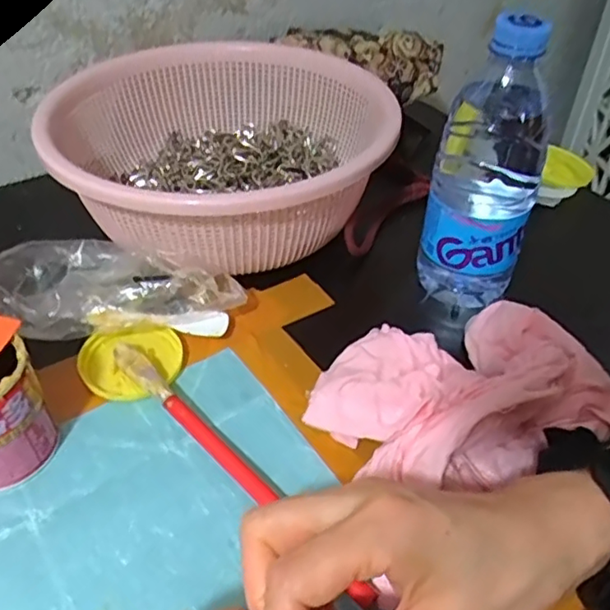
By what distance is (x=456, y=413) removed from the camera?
0.303 meters

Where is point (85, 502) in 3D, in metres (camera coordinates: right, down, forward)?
(-0.121, 0.109, 0.330)

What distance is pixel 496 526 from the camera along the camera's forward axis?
9.06 inches

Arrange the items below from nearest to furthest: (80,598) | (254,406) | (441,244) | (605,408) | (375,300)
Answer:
(80,598) → (605,408) → (254,406) → (441,244) → (375,300)

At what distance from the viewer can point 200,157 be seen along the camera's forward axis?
58.4 centimetres

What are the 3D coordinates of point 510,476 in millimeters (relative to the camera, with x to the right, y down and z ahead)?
(117, 98, 340)

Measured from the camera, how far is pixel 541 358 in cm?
32.5

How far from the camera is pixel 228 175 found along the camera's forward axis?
1.842 ft

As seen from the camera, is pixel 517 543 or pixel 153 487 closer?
pixel 517 543

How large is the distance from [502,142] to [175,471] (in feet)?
0.923

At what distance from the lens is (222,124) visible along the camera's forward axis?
2.010 feet

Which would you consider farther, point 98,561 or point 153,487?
point 153,487

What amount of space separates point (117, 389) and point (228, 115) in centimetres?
33.8

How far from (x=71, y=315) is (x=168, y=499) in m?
0.162

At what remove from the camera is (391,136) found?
0.459 meters

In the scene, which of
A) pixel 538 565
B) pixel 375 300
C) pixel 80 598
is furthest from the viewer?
pixel 375 300

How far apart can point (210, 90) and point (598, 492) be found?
1.655 feet

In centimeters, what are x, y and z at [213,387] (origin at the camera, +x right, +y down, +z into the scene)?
(-6.0, 5.4, 38.8)

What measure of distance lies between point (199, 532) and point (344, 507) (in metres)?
0.118

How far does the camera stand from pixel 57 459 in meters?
0.353

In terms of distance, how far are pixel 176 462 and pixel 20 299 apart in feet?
0.561

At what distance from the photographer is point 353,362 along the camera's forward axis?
13.89 inches
